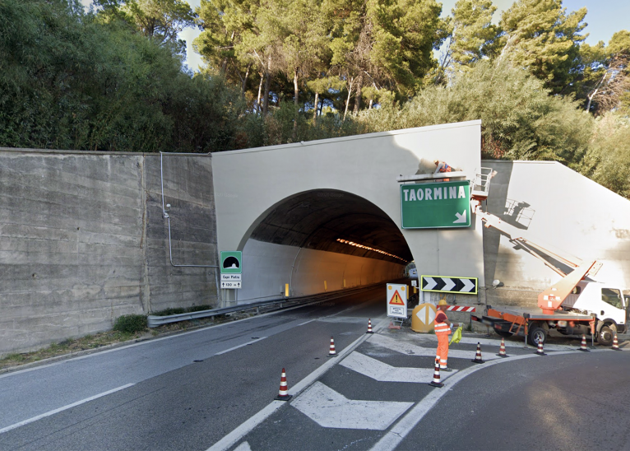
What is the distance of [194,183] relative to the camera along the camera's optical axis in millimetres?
17717

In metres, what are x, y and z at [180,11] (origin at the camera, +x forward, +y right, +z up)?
(31.23, -11.05, 17.60)

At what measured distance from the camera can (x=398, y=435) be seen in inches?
202

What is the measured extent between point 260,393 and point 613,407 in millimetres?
5967

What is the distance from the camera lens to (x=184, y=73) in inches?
844

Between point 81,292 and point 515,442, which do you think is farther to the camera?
point 81,292

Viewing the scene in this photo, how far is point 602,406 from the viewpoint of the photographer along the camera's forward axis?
635 centimetres

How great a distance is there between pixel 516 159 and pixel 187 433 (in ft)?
71.1

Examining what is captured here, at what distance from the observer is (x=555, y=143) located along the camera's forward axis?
21.2 m

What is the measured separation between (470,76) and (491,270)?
47.9 ft

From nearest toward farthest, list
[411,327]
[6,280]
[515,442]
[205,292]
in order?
[515,442] → [6,280] → [411,327] → [205,292]

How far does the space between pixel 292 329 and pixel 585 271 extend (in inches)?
402

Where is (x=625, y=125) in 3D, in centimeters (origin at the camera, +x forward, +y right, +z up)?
(2284, 1866, 600)

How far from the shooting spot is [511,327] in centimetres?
1207

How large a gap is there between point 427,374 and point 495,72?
21445mm

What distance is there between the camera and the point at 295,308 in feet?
70.1

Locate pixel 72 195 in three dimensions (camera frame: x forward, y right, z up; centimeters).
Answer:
(1183, -753, 93)

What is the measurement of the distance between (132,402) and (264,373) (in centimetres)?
265

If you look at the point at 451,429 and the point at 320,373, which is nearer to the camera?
the point at 451,429

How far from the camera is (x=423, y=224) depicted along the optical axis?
15.2 m

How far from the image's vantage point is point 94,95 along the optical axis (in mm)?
15277

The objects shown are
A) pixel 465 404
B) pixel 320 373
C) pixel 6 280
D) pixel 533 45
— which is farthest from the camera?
pixel 533 45

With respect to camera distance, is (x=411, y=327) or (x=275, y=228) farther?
(x=275, y=228)
